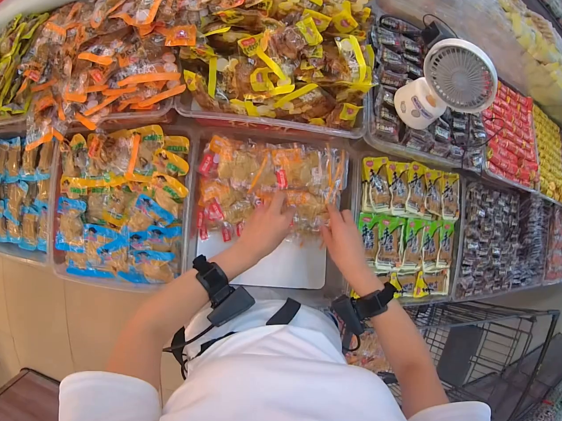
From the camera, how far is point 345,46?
0.333 metres

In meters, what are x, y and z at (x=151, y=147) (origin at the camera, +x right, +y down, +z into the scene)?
(-0.228, -0.113, 0.436)

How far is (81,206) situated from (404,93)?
59.8cm

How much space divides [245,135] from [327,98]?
0.549ft

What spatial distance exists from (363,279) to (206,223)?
0.305 metres

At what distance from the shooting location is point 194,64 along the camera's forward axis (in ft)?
1.250

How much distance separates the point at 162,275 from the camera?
1.438ft

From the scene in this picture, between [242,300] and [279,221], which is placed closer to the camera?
[242,300]

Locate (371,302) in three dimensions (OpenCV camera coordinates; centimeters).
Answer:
(14.1, 14.1, 38.5)

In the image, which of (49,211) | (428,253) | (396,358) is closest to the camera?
(396,358)

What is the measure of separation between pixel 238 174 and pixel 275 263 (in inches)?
8.21

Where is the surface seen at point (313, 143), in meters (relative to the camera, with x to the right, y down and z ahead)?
(0.058, -0.116, 0.464)

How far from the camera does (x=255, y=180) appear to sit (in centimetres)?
46.9

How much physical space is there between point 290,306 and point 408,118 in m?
0.345

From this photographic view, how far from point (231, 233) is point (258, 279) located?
4.22 inches

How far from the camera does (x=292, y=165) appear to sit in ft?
1.540

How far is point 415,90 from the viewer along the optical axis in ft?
1.111

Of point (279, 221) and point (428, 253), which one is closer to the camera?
point (279, 221)

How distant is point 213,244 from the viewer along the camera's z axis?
1.712 feet

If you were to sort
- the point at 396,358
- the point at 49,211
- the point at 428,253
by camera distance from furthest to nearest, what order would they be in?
the point at 428,253 → the point at 49,211 → the point at 396,358

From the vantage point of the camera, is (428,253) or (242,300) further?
(428,253)

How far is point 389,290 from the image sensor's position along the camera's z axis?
393 mm

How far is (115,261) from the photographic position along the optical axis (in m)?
0.434
